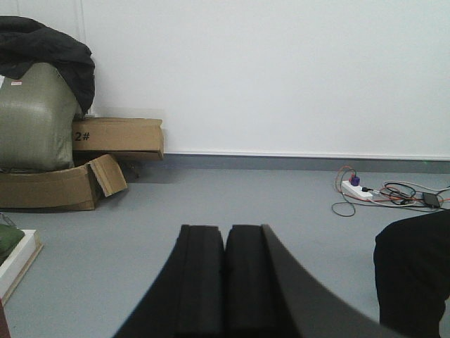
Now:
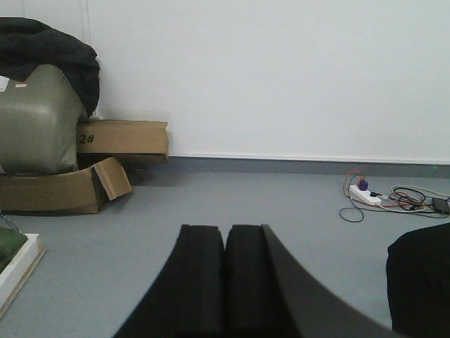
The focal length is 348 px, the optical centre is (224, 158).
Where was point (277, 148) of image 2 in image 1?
[271, 145]
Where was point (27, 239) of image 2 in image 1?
[24, 234]
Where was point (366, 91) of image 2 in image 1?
[358, 89]
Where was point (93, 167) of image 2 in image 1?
[89, 164]
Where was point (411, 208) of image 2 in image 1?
[402, 202]
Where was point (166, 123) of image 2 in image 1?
[160, 121]
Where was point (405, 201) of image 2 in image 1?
[396, 195]
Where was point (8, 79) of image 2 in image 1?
[3, 77]
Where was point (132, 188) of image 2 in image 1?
[128, 185]
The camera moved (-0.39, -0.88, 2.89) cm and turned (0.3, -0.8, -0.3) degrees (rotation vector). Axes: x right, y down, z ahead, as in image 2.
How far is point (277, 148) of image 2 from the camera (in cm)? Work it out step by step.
In image 1: (271, 145)
Lens distortion: small
Without the rotation = (271, 145) rotated by (-0.3, 0.8, 0.3) degrees = (276, 147)
Disparity in x = 276 - 277 = -1 px, too small to triangulate
Depth by eye ≈ 236.1 cm
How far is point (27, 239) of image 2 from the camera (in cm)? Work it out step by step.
In image 1: (24, 234)
Lens distortion: small
Without the rotation = (24, 234) rotated by (-0.3, 0.8, 0.3) degrees = (30, 234)
Disparity in y = 234 - 239 = -5 px, too small to triangulate
Depth by eye ≈ 146.2 cm
